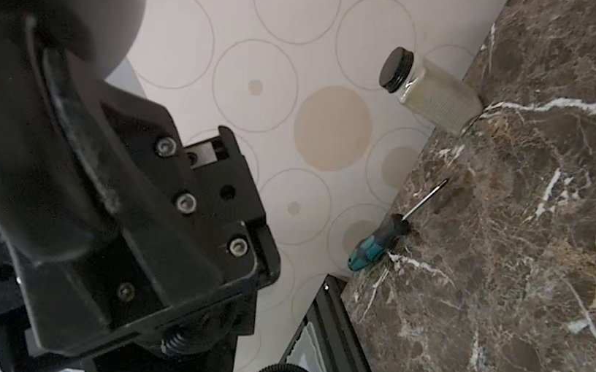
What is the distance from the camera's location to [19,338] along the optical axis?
6.87 inches

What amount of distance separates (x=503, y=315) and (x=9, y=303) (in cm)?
33.7

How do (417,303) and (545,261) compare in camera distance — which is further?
(417,303)

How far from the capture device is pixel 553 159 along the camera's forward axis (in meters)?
0.396

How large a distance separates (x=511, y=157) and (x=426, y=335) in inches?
6.85

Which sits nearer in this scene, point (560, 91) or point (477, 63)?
point (560, 91)

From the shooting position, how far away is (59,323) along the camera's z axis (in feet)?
0.471

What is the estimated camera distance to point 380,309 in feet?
1.780

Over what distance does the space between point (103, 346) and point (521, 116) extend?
412mm

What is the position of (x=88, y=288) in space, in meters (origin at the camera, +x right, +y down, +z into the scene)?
(-0.059, 0.028, 0.139)

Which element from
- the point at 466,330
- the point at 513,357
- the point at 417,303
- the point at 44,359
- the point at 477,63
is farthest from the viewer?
the point at 477,63

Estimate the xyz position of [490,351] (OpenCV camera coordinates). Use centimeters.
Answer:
(15.2, 12.3, 37.3)

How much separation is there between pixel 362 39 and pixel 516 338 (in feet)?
1.270

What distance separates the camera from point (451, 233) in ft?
1.567

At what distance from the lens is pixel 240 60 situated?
0.604 meters

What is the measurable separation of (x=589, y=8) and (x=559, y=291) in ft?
0.803

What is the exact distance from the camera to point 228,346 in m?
0.290

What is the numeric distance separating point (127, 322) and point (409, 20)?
1.807 ft

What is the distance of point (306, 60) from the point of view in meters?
0.613

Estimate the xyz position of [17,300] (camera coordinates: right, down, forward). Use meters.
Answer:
(-0.099, 0.038, 0.176)

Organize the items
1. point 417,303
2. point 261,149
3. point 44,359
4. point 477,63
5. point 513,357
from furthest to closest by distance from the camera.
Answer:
point 261,149 → point 477,63 → point 417,303 → point 513,357 → point 44,359

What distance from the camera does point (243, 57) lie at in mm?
602

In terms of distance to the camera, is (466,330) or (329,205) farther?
(329,205)
